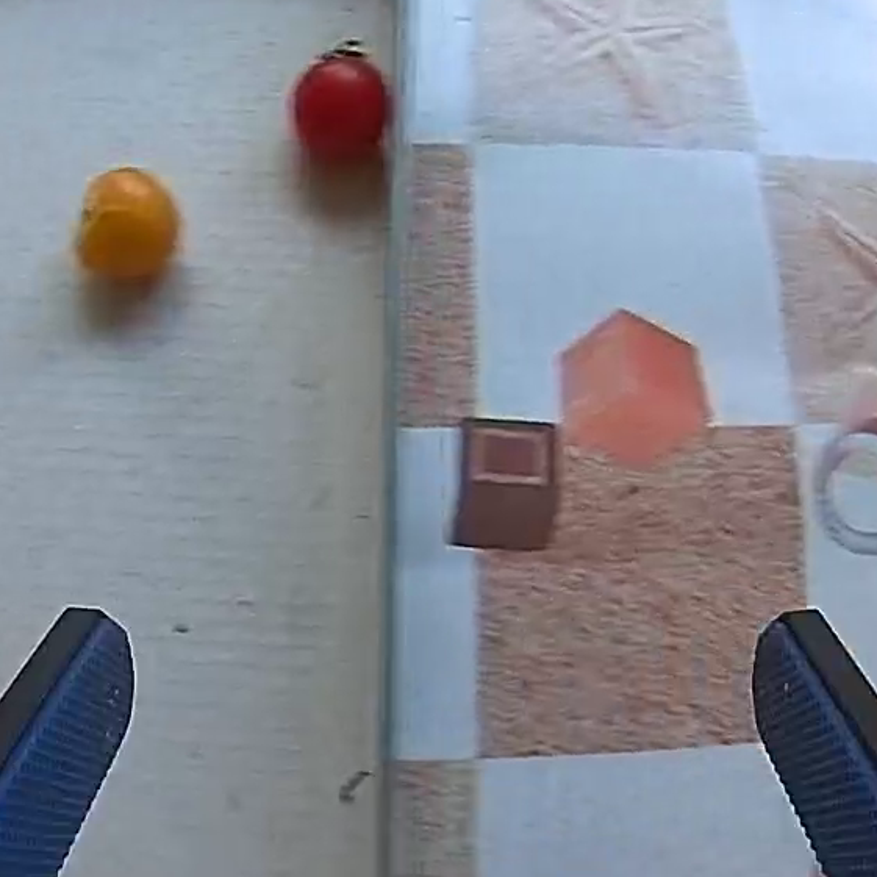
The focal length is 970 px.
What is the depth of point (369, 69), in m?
0.19
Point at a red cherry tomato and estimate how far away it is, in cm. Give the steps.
Position in the image: (340, 102)
Edges: (291, 103), (390, 103)
Span in the image = 390 - 291 = 99 px
Physical span ≈ 2.0 cm
Depth = focal length · physical span / span in the image = 970 · 2.0 / 99 = 19.6 cm
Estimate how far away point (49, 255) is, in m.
0.19
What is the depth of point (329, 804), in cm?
16.3
